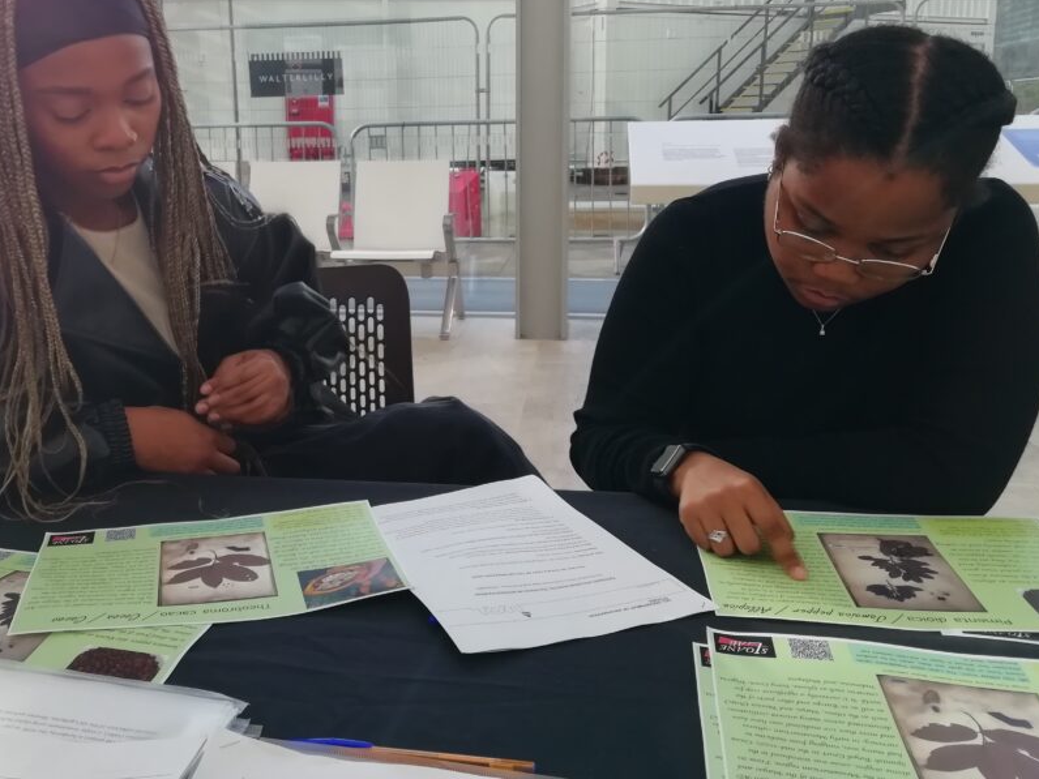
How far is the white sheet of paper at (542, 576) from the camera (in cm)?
80.1
